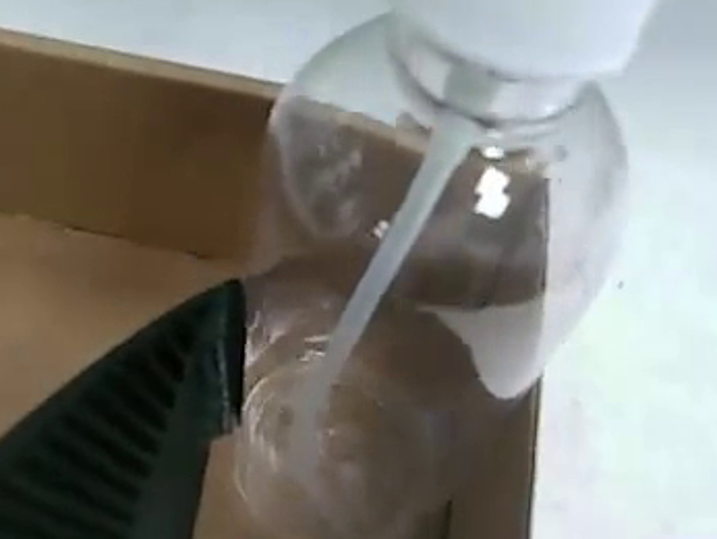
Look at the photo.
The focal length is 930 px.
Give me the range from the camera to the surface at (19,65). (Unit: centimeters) Estimated at 16.2 cm.
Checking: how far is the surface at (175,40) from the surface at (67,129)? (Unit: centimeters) They're about 7.3 cm apart.
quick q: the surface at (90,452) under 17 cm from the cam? yes
